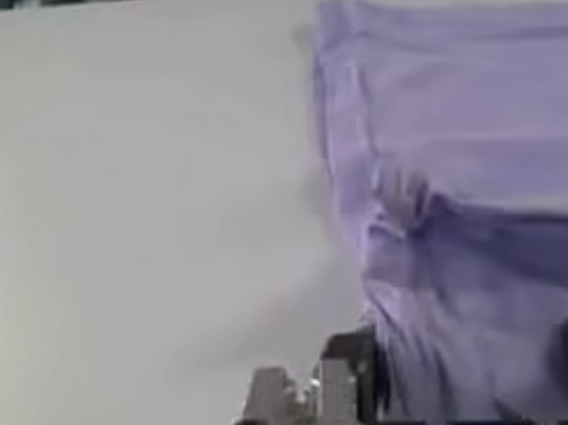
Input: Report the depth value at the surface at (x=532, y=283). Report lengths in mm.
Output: 260
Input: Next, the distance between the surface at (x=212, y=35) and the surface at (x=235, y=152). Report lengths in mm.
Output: 118
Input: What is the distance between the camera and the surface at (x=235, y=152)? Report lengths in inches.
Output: 13.1
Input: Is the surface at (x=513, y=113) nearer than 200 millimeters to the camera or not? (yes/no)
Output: No
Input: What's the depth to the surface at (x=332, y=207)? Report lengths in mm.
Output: 297
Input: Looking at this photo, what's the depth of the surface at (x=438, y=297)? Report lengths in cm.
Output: 24.7
